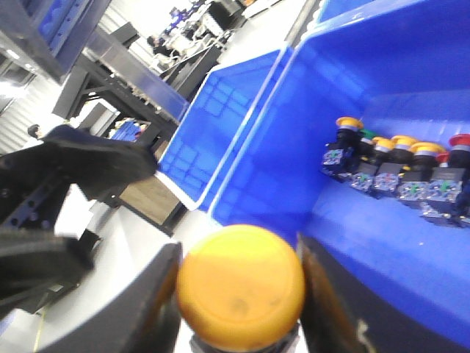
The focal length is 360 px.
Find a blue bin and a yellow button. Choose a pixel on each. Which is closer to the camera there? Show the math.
Blue bin: pixel (217, 121), depth: about 99.5 cm
Yellow button: pixel (240, 283), depth: about 9.9 cm
Compare the depths: 9.9 < 99.5
Closer: yellow button
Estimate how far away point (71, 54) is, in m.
0.80
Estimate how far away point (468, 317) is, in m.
0.34
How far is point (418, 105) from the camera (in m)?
0.51
